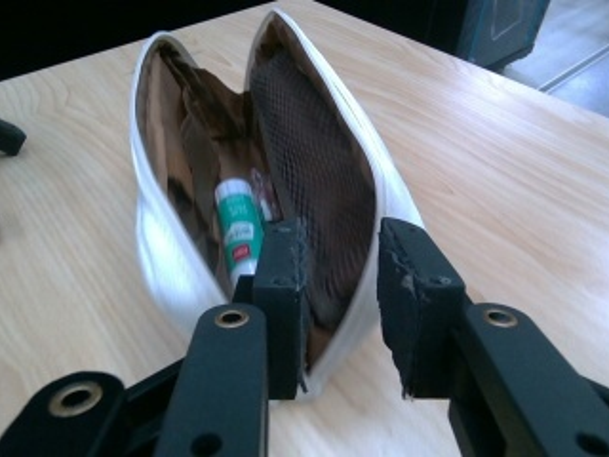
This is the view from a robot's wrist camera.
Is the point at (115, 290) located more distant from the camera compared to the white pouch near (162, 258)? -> yes
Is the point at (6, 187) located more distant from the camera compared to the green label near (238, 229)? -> yes
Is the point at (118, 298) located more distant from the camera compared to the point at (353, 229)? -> yes
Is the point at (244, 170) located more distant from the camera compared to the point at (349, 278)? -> yes
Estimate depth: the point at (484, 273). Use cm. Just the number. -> 24.4
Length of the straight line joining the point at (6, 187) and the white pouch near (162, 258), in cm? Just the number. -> 25.1
